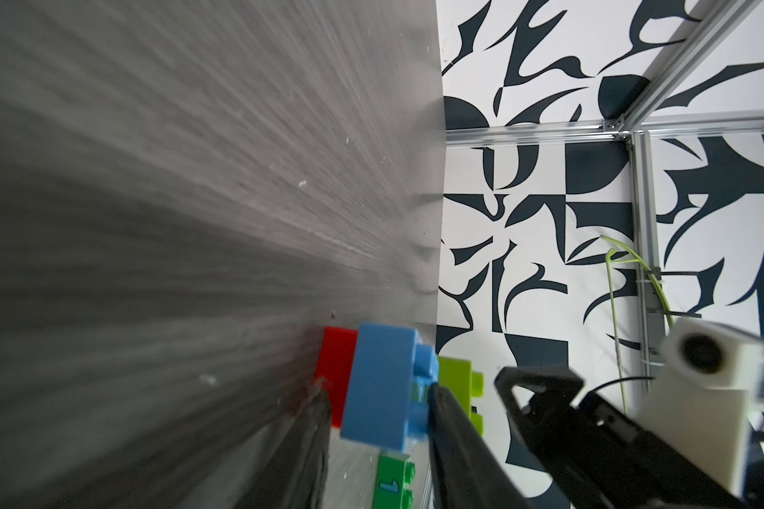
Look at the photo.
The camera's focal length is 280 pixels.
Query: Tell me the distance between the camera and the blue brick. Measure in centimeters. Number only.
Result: 8.5
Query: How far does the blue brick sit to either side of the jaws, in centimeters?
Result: 0.1 right
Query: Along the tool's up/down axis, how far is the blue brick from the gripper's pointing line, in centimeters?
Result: 1.4 up
